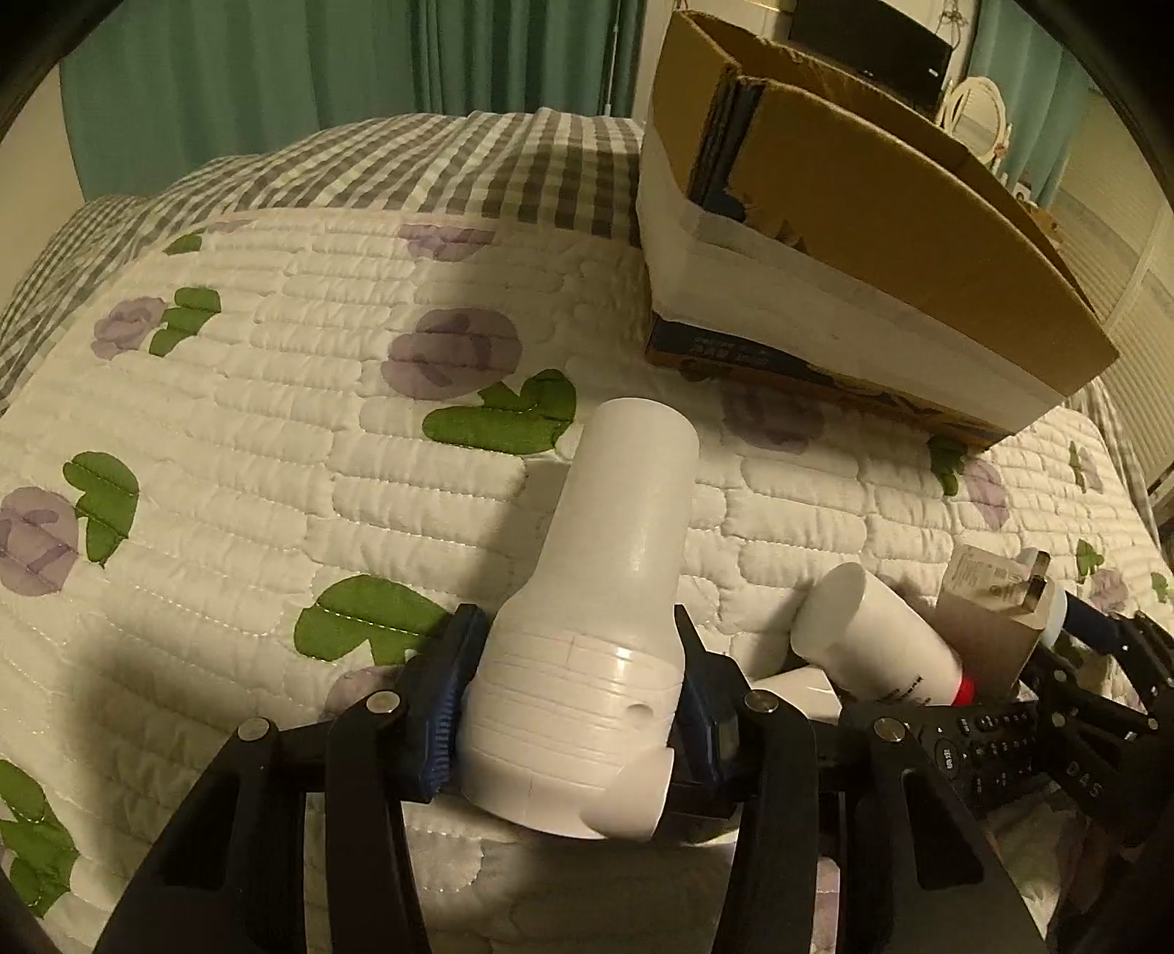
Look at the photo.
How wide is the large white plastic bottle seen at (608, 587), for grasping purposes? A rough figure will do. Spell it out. three centimetres
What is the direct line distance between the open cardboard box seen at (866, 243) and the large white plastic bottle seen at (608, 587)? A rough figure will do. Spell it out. eleven centimetres
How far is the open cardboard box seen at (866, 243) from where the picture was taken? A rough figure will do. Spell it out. eight centimetres
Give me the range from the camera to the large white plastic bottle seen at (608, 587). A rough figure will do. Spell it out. eight centimetres
